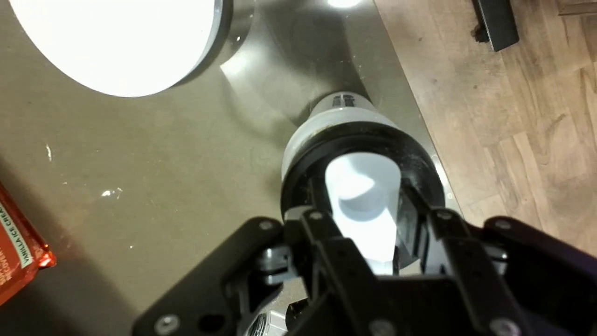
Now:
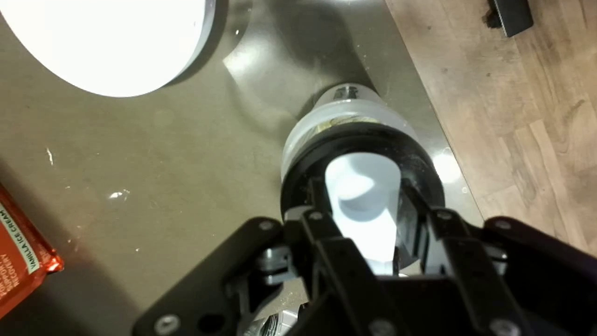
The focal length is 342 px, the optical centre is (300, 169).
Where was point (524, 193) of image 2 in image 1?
[507, 202]
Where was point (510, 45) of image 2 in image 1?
[497, 59]
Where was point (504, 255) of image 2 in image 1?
on the gripper
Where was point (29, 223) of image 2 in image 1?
[23, 217]
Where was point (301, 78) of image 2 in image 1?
[299, 85]
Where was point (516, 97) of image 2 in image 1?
[501, 109]
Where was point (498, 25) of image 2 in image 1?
[485, 39]
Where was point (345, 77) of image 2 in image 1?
[341, 85]
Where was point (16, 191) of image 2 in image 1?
[12, 185]
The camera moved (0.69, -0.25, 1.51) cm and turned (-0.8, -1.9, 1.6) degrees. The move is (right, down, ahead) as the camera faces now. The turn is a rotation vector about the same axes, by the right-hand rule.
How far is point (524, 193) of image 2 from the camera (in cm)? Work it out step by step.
Same point in image 1: (507, 202)
Lens distortion: small
Without the rotation = (507, 202) rotated by (0.8, 1.9, -1.6) degrees = (523, 192)
Disparity in x = 523 - 524 = -1 px, too small to triangulate
Depth: about 138.1 cm
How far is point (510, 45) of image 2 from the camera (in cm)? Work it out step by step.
Same point in image 1: (497, 59)
Lens distortion: small
Without the rotation = (497, 59) rotated by (0.8, 1.9, -1.6) degrees = (510, 46)
Disparity in y = 46 - 45 = 1 px, too small to triangulate
Depth: about 116.8 cm
